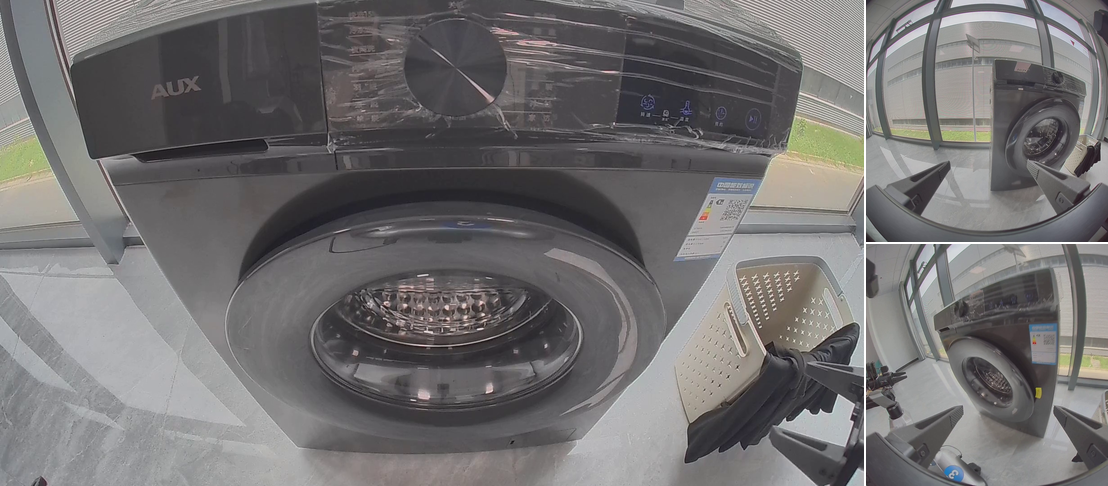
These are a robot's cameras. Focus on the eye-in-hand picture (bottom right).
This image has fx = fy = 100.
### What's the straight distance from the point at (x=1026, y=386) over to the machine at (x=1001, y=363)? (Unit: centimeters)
About 9.8 cm.

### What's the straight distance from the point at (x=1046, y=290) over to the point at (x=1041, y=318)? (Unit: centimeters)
About 6.2 cm.

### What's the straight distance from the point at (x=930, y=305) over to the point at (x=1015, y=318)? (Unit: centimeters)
About 228.5 cm.

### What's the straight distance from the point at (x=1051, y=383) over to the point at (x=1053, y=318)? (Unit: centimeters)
About 18.7 cm.

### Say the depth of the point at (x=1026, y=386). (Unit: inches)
About 10.0 in.

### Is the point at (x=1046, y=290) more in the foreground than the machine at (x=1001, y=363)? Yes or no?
Yes.

